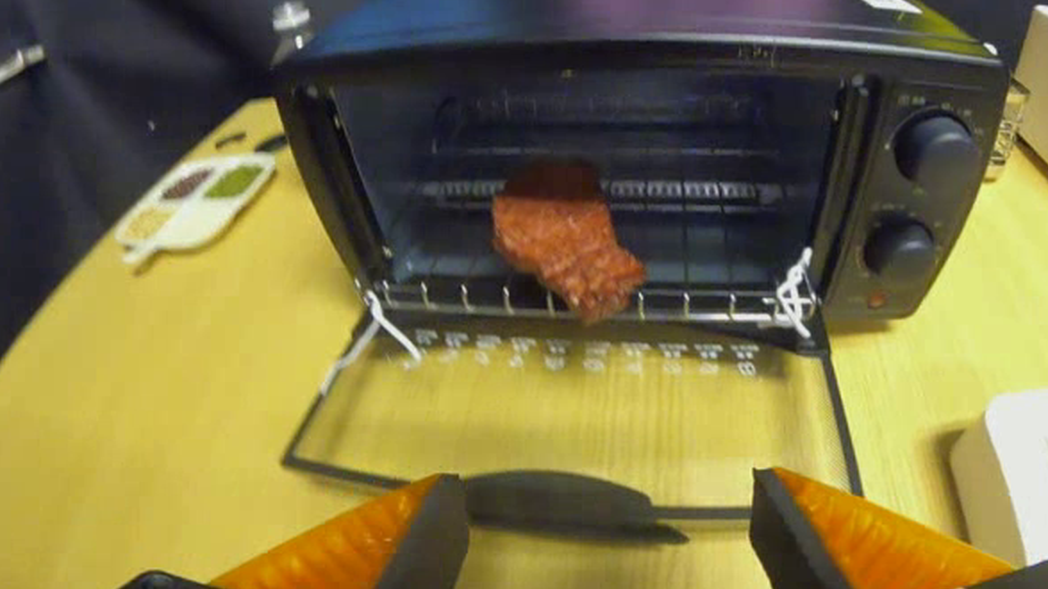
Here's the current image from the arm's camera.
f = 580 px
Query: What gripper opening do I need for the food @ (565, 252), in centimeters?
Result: Somewhere near 5.2 cm.
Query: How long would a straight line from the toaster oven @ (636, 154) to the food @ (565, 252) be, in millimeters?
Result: Just about 155 mm.
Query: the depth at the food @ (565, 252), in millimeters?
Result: I'd say 267 mm.
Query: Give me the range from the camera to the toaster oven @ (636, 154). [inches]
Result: Somewhere near 15.6 in.
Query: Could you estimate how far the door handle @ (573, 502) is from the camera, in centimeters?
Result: 24.2 cm.
